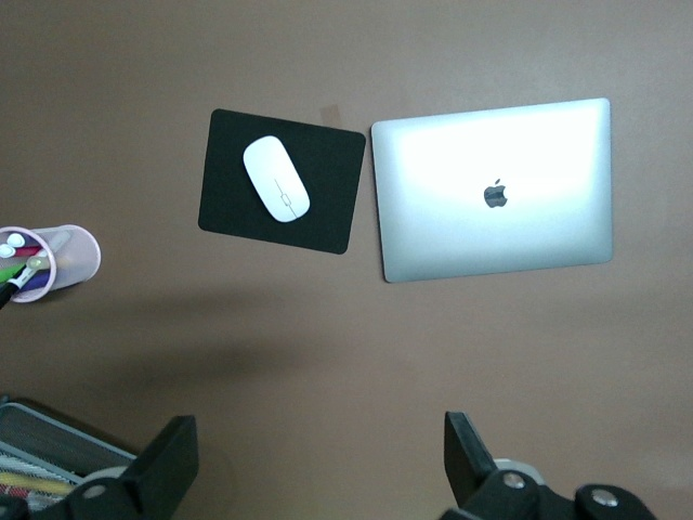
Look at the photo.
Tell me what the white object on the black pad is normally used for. It is a computer mouse, used to move the pointer and click on things on a computer.
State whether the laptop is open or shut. The laptop is shut.
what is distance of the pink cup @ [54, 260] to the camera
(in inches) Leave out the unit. 19.5
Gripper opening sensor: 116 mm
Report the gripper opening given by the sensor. 116 mm
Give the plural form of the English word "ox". Oxen
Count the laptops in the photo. One laptop
